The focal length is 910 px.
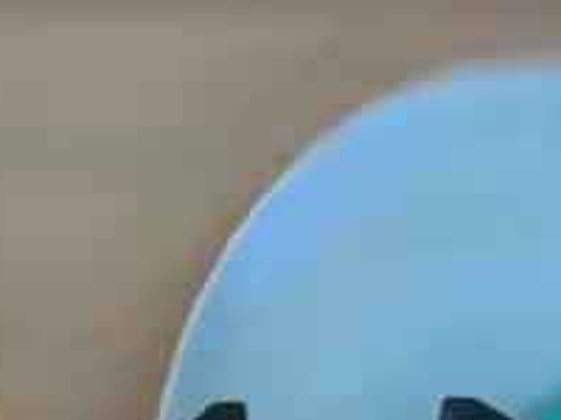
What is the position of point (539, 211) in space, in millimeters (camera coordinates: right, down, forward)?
(77, 1, 278)

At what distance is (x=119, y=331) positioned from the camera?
0.227 meters

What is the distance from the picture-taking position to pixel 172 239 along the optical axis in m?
0.238

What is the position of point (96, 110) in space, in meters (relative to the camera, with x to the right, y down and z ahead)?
(-0.049, -0.026, 0.239)

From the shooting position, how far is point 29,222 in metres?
0.225

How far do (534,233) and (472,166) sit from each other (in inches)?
1.14

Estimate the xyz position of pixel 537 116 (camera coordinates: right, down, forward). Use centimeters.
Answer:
(7.5, -2.7, 27.7)

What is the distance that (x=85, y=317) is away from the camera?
225 millimetres

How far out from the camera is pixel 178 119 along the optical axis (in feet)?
0.811

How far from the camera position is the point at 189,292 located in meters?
0.236

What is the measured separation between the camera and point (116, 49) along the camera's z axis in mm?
245

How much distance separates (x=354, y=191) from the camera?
0.248 m

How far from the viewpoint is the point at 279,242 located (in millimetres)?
235

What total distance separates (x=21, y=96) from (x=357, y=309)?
0.105 meters
